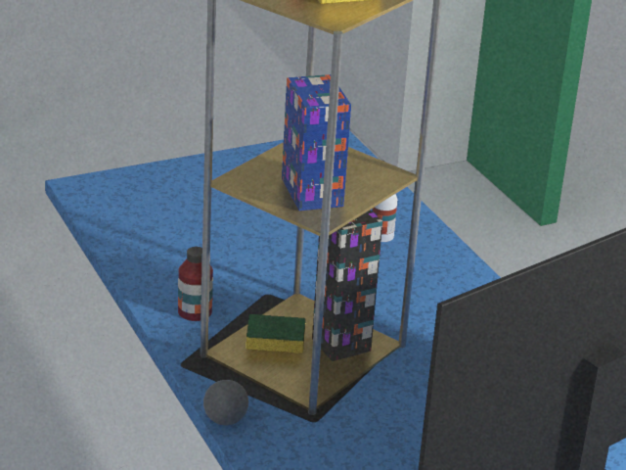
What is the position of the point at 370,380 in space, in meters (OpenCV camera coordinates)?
(0.089, 0.225, 2.396)

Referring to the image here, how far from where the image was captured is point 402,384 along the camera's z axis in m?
2.391

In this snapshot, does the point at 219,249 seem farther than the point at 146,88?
No

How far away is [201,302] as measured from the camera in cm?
249.0

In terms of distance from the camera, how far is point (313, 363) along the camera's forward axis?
2.265m

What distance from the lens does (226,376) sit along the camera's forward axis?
2383 millimetres

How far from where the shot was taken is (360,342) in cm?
243.1

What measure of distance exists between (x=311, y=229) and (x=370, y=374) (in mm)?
342

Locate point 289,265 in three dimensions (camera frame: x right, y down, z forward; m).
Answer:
(-0.041, 0.053, 2.667)

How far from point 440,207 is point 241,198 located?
2.422 metres

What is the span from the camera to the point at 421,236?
277.5 cm

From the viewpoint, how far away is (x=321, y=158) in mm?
2173

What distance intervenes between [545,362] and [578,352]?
0.062 m

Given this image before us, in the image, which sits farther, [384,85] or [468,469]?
[384,85]

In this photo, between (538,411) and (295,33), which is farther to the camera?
(295,33)

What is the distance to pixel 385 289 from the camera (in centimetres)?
262.0

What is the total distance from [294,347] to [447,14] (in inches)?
91.06

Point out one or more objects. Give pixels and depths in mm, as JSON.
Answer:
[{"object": "box", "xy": [350, 287], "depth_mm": 2363}, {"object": "bottle", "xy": [193, 286], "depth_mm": 2472}]
